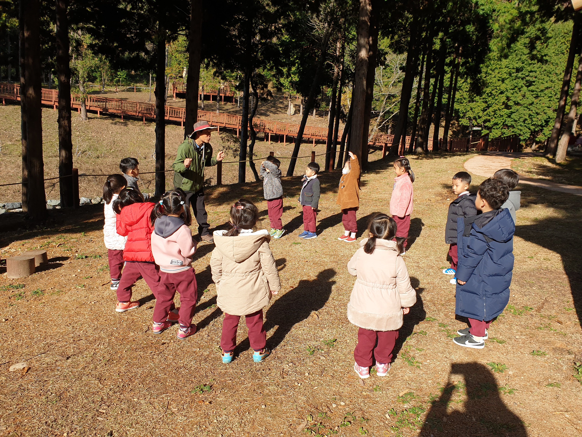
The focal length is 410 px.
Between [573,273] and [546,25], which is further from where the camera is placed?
[546,25]

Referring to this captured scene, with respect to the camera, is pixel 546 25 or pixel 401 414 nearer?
pixel 401 414

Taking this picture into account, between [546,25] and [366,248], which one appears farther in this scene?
[546,25]

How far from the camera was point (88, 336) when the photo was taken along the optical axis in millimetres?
4664

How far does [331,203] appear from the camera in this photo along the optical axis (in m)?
11.1

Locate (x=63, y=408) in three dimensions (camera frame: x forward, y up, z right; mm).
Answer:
(3506, -1625, -1952)

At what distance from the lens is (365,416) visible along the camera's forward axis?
11.3 ft

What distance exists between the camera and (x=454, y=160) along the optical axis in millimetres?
19016

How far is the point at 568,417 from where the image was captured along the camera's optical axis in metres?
3.37

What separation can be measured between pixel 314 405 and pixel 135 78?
216 ft

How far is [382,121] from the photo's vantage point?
42500 millimetres

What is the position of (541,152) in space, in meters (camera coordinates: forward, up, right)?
(23.92, 3.86, 14.64)

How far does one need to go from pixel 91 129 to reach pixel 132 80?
31.6 meters

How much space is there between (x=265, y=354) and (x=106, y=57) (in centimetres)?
1382

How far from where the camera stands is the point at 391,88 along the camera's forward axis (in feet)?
122

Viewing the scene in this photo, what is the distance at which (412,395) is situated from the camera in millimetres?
3684

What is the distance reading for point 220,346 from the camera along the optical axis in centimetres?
426

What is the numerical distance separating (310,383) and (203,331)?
150 cm

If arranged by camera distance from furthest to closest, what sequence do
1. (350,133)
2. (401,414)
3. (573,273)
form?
(350,133)
(573,273)
(401,414)

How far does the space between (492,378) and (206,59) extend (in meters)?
16.1

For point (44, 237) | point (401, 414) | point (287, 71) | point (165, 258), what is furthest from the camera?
point (287, 71)

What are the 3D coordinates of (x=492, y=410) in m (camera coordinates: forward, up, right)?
(3.47, -1.63, 1.72)

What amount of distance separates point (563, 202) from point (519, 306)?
7.48m
